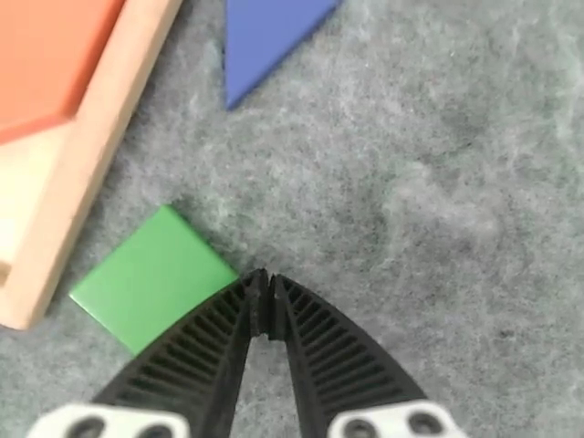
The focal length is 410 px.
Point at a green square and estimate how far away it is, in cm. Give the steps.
Location: (151, 287)
Endpoints: (105, 328), (202, 240)
Apparent size = √((202 − 105)² + (328 − 240)²) = 131 px
Physical size ≈ 3.4 cm
Depth = focal length × physical size / apparent size = 410 × 3.4 / 131 = 10.6 cm
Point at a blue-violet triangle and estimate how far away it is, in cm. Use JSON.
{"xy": [265, 31], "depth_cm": 11.5}
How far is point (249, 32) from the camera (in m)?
0.115
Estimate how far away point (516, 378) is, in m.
0.138
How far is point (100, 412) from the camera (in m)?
0.071
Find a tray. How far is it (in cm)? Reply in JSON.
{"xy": [87, 174], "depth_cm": 11.1}
